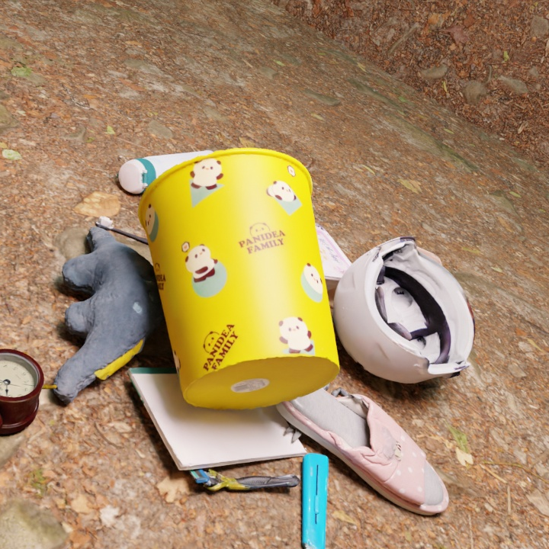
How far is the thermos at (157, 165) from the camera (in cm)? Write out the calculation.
Edges: (131, 193), (208, 150)
Physical size across the line of sight ≈ 16.4 cm
Apparent size = √((208 − 131)² + (193 − 150)²) = 88 px
Focal length ≈ 700 px
Distance = focal length × physical size ÷ apparent size = 700 × 16.4 ÷ 88 = 130.5 cm
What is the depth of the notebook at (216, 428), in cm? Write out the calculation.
Edges: (133, 384), (306, 449)
Physical size across the line of sight ≈ 23.1 cm
Apparent size = √((306 − 133)² + (449 − 384)²) = 185 px
Distance = focal length × physical size ÷ apparent size = 700 × 23.1 ÷ 185 = 87.4 cm
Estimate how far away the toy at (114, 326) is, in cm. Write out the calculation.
Edges: (92, 227), (81, 391)
Physical size across the line of sight ≈ 21.9 cm
Apparent size = √((92 − 81)² + (391 − 227)²) = 164 px
Distance = focal length × physical size ÷ apparent size = 700 × 21.9 ÷ 164 = 93.5 cm
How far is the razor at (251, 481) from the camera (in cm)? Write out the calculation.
Edges: (192, 477), (299, 483)
Physical size across the line of sight ≈ 12.4 cm
Apparent size = √((299 − 192)² + (483 − 477)²) = 107 px
Distance = focal length × physical size ÷ apparent size = 700 × 12.4 ÷ 107 = 81.1 cm
